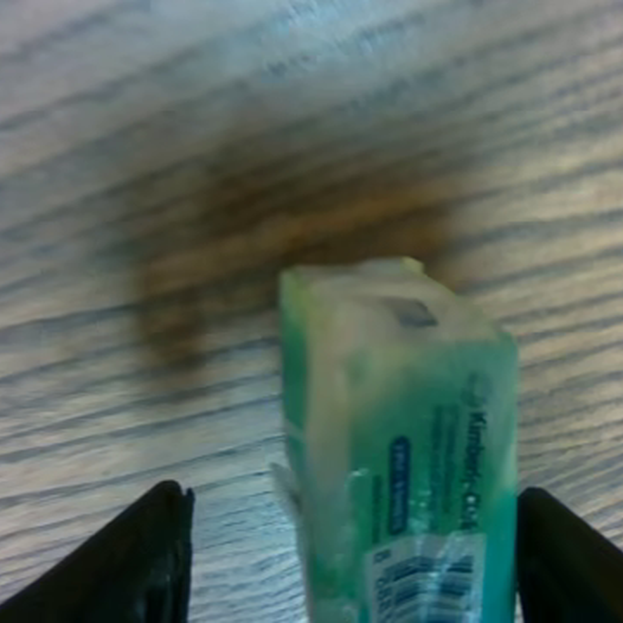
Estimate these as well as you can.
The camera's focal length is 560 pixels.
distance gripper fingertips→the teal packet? About 1.7 inches.
